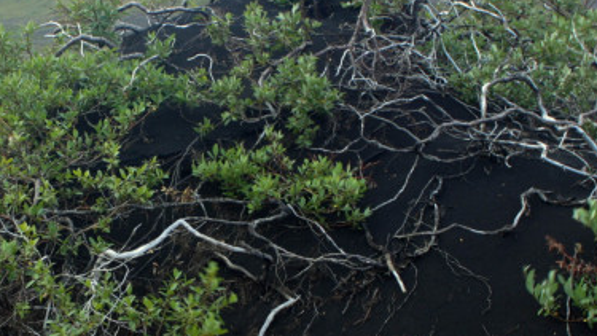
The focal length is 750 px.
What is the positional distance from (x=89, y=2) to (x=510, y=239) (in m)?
4.74

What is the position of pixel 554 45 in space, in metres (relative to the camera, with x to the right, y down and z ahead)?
(1.86, -0.90, 6.27)

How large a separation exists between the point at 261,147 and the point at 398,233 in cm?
123

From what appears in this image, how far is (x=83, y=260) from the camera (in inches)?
182

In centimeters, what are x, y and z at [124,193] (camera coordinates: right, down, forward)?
(-106, 15, 450)

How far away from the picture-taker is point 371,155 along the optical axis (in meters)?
5.52

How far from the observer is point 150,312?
3707 mm

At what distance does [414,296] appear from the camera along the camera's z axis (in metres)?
4.49

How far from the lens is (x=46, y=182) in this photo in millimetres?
4589

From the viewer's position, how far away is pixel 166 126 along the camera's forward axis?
5825 mm

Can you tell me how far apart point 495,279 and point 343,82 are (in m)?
2.25

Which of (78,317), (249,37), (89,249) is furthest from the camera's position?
(249,37)

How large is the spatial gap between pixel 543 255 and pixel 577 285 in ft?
1.39

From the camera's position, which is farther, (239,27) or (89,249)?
(239,27)

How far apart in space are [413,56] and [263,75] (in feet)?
4.46

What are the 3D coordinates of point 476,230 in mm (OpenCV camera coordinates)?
(1035, 385, 4818)

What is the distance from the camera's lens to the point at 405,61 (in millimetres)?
6409

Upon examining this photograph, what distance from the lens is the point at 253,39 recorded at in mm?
6316

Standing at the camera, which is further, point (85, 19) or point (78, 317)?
point (85, 19)

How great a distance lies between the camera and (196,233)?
437 centimetres

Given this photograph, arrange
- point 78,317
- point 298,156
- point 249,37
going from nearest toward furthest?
point 78,317
point 298,156
point 249,37

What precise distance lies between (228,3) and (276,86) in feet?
7.26

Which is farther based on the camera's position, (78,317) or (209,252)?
(209,252)
